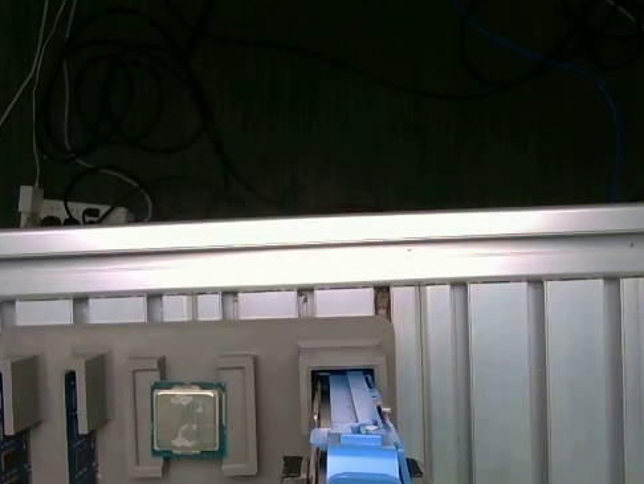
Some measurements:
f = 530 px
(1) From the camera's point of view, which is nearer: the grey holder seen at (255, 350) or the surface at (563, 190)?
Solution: the grey holder seen at (255, 350)
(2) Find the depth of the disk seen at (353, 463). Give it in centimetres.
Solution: 12.0 centimetres
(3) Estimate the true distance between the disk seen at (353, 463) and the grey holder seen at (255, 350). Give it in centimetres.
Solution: 15.0 centimetres
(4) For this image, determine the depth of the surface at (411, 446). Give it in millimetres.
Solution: 269 millimetres
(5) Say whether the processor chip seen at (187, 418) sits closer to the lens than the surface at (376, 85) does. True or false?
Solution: true
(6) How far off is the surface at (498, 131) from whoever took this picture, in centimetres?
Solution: 112.3 centimetres
